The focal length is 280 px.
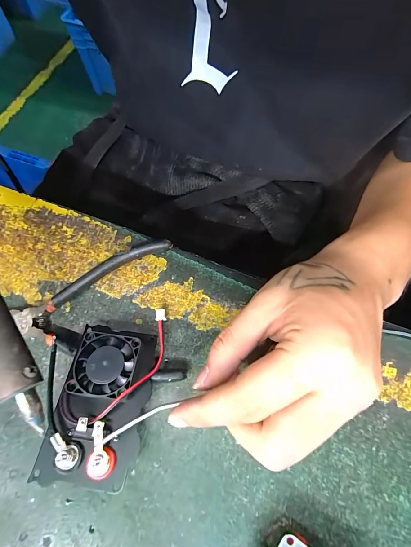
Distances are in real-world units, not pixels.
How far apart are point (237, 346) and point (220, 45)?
0.243 m

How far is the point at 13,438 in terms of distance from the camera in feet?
0.617

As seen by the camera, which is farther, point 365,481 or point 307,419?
point 365,481

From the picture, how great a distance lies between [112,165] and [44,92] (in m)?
1.331

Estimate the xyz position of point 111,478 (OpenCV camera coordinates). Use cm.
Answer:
(-5.4, 11.8, 16.2)

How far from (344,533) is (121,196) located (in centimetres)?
41.2

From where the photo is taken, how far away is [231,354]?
15.3 cm

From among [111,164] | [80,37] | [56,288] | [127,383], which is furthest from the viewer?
[80,37]

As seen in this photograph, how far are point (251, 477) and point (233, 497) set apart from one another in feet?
0.051

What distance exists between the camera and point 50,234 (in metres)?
0.244

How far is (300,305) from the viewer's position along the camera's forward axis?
0.140 m

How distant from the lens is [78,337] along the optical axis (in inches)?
8.37

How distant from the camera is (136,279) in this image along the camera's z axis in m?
0.230

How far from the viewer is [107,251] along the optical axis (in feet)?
0.784

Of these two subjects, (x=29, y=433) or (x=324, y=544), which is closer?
(x=324, y=544)

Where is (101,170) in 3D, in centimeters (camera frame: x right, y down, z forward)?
(-14.7, -14.6, 39.8)

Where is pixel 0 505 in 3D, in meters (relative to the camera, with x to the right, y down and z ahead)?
(-0.127, 0.144, 0.174)

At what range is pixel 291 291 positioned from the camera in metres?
0.152

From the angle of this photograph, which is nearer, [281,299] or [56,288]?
[281,299]

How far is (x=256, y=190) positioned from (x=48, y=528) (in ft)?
1.084

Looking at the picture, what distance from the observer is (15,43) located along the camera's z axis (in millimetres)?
1405

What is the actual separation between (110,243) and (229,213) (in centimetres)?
14.2

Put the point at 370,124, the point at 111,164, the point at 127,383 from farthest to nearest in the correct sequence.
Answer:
the point at 111,164 → the point at 370,124 → the point at 127,383
